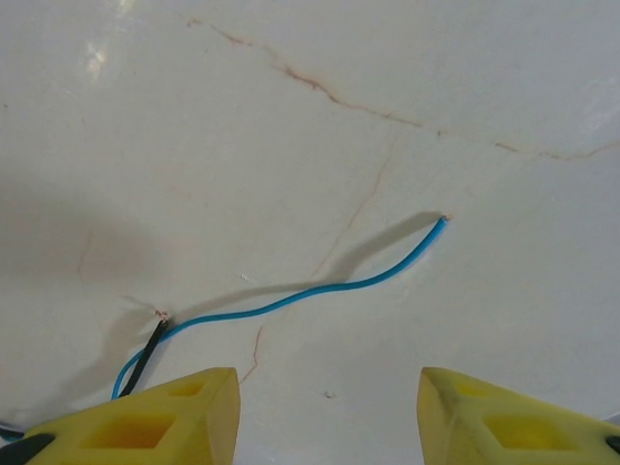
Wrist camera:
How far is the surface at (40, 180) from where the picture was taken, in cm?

13.2cm.

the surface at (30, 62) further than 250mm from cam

Nope.

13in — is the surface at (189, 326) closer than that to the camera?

Yep.

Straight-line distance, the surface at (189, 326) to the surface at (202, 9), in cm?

9.6cm.

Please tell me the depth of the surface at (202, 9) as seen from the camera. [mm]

94mm.

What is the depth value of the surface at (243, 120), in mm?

104mm.

